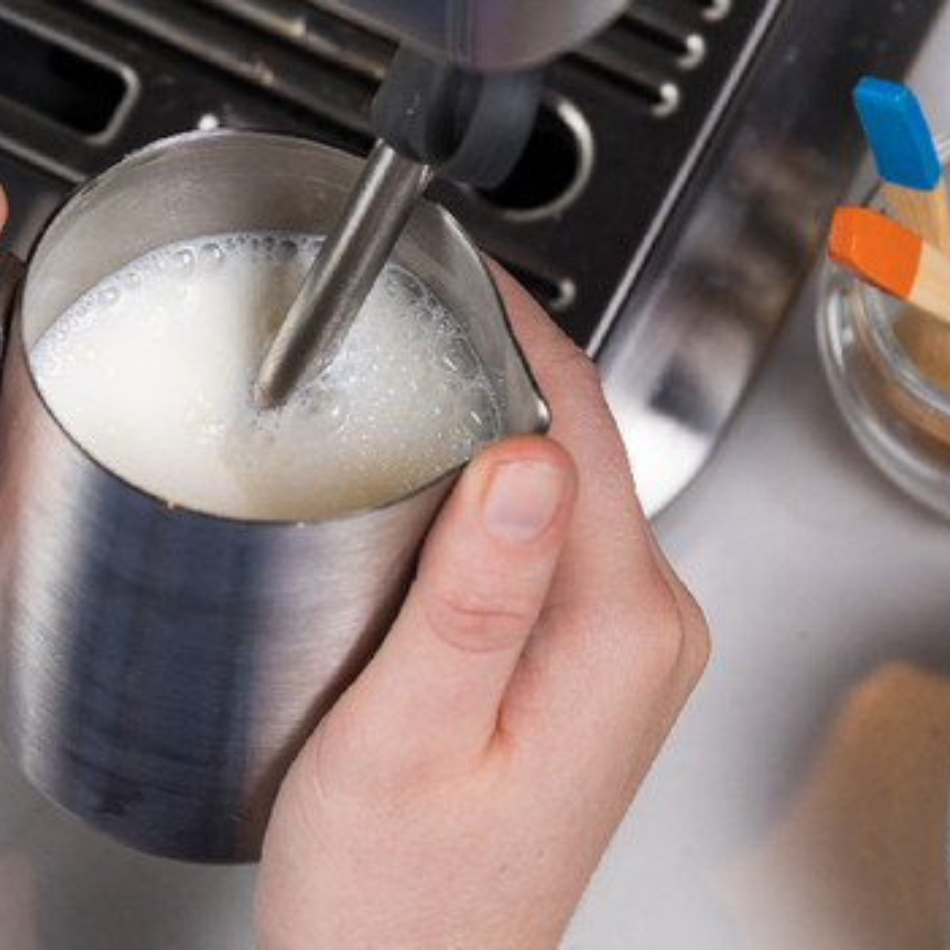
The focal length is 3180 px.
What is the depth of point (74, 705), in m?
0.524
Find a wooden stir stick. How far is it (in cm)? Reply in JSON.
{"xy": [932, 225], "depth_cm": 60.1}
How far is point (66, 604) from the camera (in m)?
0.505
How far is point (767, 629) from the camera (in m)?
0.638
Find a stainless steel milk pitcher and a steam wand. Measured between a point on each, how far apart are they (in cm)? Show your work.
Stainless steel milk pitcher: pixel (152, 580), depth ≈ 48.6 cm
Steam wand: pixel (388, 198), depth ≈ 48.8 cm
Gap in the image plane ≈ 6.9 cm
Depth gap = 48.8 - 48.6 = 0.2 cm
Total distance = sqrt(gap in the image plane^2 + depth gap^2) = sqrt(6.9^2 + 0.2^2) = 6.9 cm
